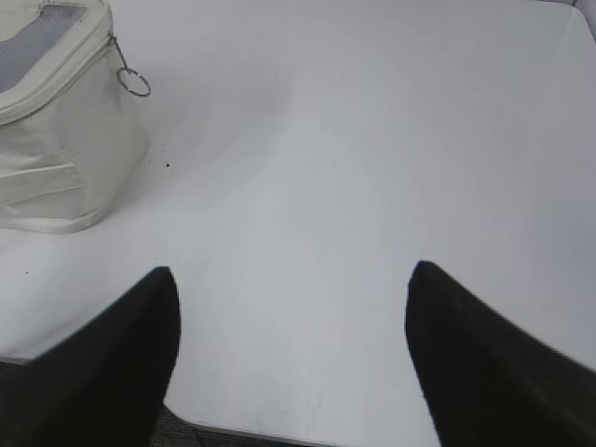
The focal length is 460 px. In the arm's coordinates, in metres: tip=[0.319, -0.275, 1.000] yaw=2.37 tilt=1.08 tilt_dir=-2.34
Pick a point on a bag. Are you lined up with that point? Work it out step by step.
Bag: at (65, 140)
Spot straight below the gripper: below the image
Gap right in the image ≈ -0.157 m
Gap up in the image ≈ 0.181 m
Image right, in the arm's axes = (cos(yaw), sin(yaw)) = (cos(2.37), sin(2.37)) = (-0.717, 0.697)
Image up, in the arm's axes = (-sin(yaw), cos(yaw)) = (-0.697, -0.717)
Move = gap right × image right + gap up × image up = -0.157 × (-0.717, 0.697) + 0.181 × (-0.697, -0.717) = (-0.014, -0.239) m
New position = tip + move = (0.319, -0.275) + (-0.014, -0.239) = (0.305, -0.514) m
Distance to move = √((-0.014)² + (-0.239)²) = 0.239 m
Lined up (within 0.02 m)? 0.239 ≥ 0.02, so no
